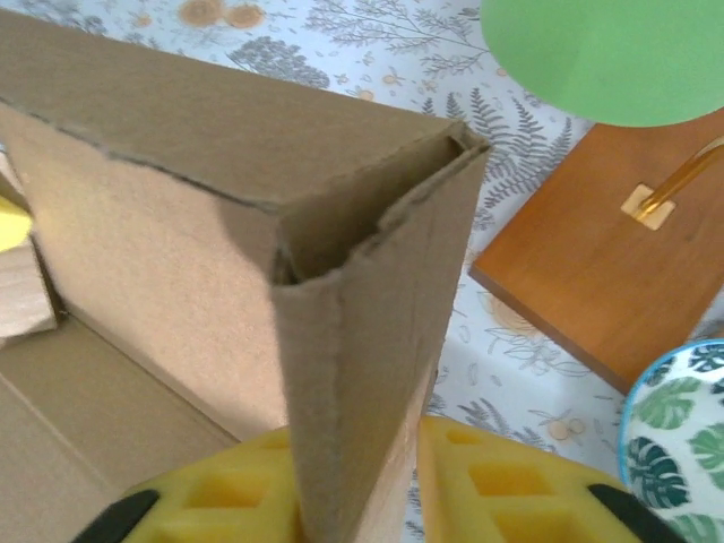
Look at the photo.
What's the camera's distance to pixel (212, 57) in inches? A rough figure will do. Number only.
14
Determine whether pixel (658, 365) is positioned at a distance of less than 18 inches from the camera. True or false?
true
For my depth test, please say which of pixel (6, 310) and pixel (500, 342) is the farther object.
pixel (500, 342)
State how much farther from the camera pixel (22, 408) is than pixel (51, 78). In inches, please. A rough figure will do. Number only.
3
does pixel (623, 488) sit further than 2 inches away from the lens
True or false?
true
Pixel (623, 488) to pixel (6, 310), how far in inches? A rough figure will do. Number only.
10
